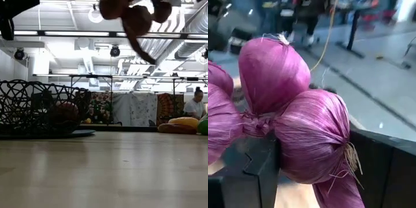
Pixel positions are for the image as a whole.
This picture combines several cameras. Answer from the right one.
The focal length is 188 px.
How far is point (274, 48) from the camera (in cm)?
10.6
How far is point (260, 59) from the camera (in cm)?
10.3
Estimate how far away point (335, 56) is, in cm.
315.9
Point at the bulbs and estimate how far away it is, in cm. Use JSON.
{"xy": [250, 109], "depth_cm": 11.3}
